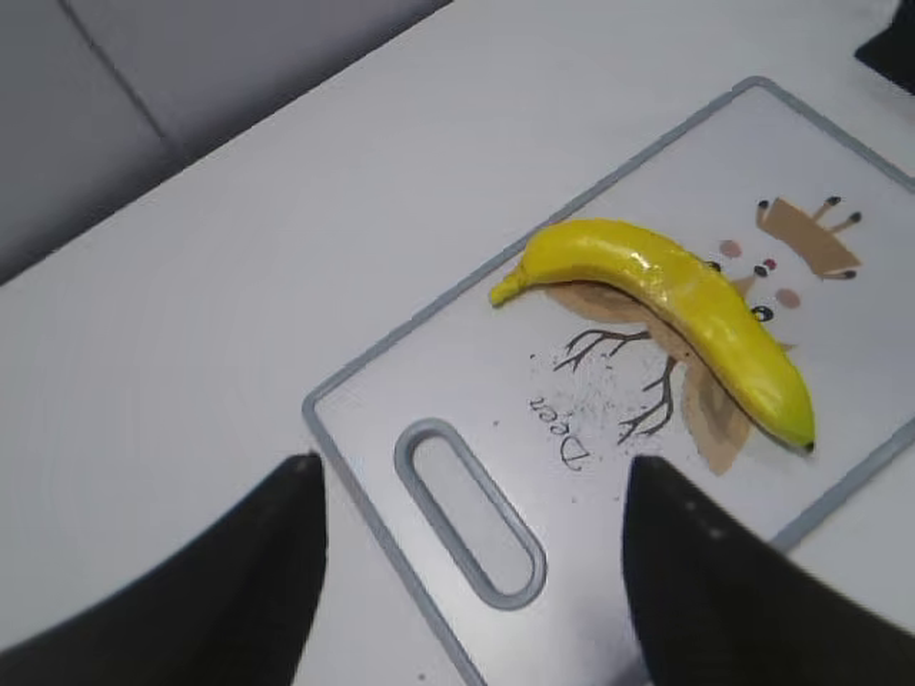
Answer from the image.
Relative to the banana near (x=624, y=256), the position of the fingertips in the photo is lower.
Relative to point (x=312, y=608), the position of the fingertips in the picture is higher.
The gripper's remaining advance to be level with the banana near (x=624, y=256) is 27.8 cm.
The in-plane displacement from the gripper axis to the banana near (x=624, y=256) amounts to 8.6 cm to the right and 3.0 cm down.
